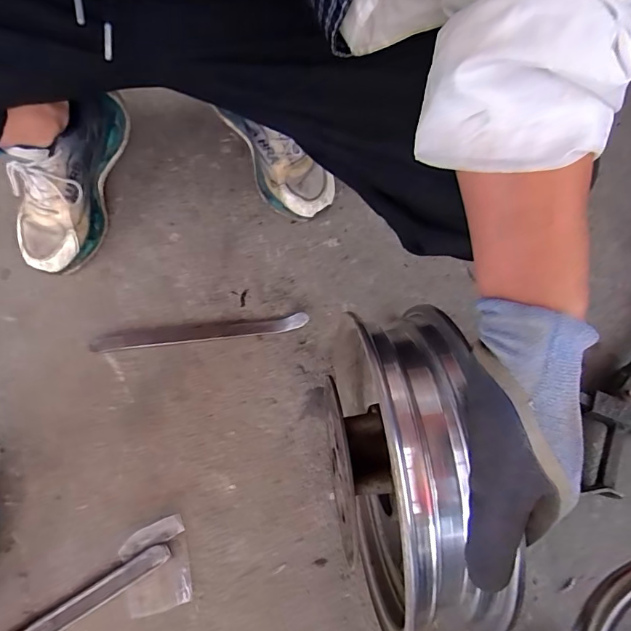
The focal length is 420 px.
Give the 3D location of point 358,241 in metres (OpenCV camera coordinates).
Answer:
(0.059, -0.102, 0.583)

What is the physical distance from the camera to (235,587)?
448 mm

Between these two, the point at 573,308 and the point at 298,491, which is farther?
the point at 298,491

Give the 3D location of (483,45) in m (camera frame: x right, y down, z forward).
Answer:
(0.091, -0.147, 0.230)

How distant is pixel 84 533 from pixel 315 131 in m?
0.478

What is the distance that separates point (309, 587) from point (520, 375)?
370mm

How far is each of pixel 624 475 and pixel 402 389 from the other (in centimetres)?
35.0

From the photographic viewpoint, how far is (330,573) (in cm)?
45.2

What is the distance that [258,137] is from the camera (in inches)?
20.87

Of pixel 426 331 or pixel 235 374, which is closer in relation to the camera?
pixel 426 331

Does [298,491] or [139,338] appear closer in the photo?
[298,491]

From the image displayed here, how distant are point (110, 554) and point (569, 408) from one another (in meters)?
0.474

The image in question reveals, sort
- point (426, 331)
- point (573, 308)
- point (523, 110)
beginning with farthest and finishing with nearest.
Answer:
point (426, 331) → point (523, 110) → point (573, 308)

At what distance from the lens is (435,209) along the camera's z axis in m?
0.308

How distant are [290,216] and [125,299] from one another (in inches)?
9.65

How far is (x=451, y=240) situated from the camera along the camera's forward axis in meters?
0.315

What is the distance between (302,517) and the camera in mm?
473

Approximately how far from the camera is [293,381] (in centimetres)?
52.1

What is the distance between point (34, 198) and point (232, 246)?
0.244 meters

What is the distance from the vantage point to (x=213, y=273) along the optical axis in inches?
22.39

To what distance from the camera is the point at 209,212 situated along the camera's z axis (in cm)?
60.5

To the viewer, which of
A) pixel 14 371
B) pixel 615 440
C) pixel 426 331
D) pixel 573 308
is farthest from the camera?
pixel 14 371

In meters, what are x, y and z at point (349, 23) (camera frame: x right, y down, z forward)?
(0.019, -0.166, 0.240)
